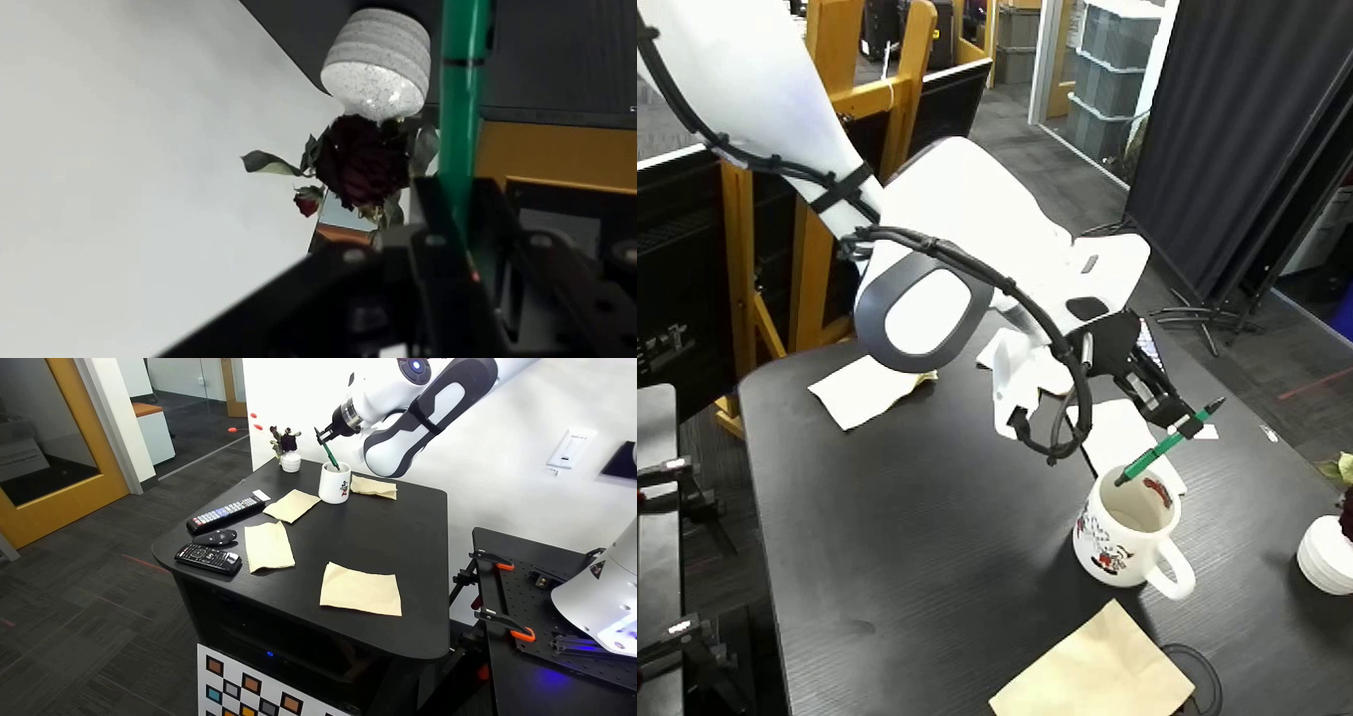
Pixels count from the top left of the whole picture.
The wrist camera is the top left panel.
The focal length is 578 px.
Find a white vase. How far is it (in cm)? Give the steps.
Position in the image: (378, 59)
Edge pixels: (365, 116), (392, 10)
Size in pixels = √((392 - 365)² + (116 - 10)²) = 109 px
Actual size ≈ 7.3 cm
Depth = focal length × actual size / size in pixels = 578 × 7.3 / 109 = 38.7 cm
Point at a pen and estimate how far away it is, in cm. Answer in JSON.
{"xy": [464, 8], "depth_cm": 14.2}
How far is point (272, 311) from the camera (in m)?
0.103
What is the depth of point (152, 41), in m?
0.503
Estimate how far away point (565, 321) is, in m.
0.097
